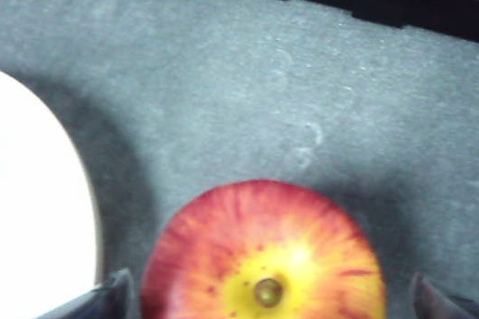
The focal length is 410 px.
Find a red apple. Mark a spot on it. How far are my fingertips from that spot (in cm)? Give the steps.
Where the fingertips would meet: at (274, 284), depth ≈ 13.4 cm
Red apple: at (263, 299), depth ≈ 10.1 cm
Ahead = object depth - fingertip depth = 10.1 - 13.4 = -3.3 cm
Right of the fingertips ≈ -0.3 cm
Down from the fingertips ≈ -0.3 cm
Distance = sqrt(ahead^2 + right^2 + down^2) = sqrt((-3.3)^2 + (-0.3)^2 + (-0.3)^2) = 3.3 cm
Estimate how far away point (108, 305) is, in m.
0.11
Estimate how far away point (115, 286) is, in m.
0.12
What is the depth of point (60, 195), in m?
0.18
